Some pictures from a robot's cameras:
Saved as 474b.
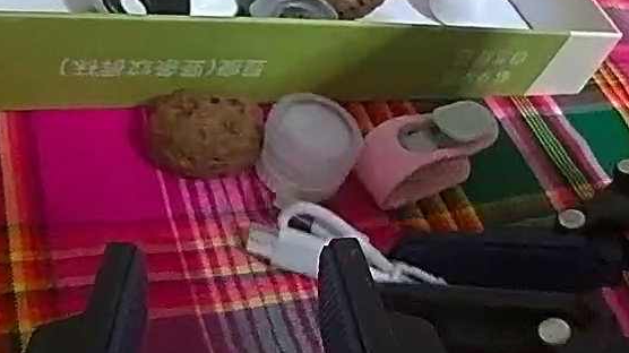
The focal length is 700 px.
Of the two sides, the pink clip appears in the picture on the right.
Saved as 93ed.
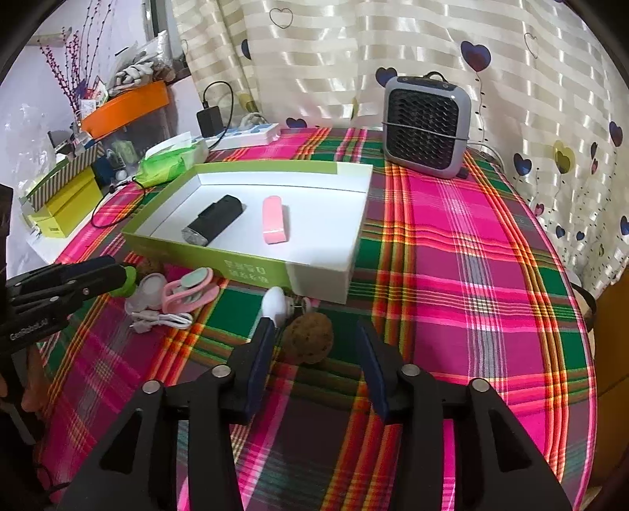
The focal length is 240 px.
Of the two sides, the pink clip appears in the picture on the left.
